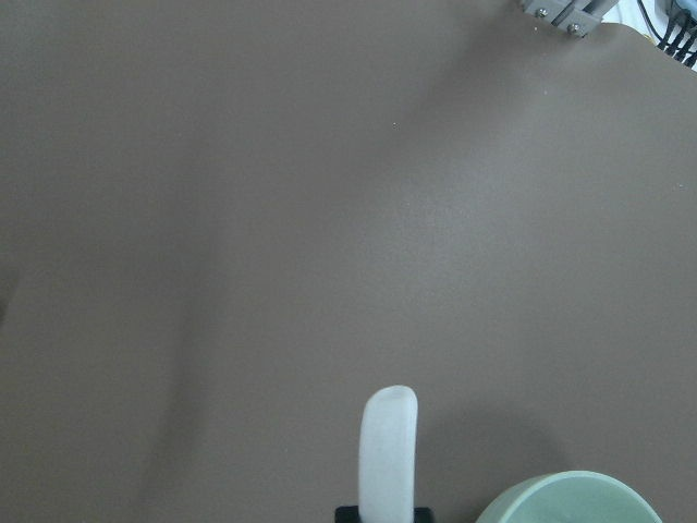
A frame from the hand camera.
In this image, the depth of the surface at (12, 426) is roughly 25 cm.
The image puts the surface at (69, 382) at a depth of 26 cm.
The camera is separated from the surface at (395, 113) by 37 cm.
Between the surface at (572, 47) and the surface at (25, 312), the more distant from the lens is the surface at (572, 47).
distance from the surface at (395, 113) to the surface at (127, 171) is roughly 19 cm
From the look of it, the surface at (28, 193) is 28 cm from the camera.
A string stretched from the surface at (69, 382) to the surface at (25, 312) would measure 4 cm.
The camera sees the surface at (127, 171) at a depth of 30 cm.
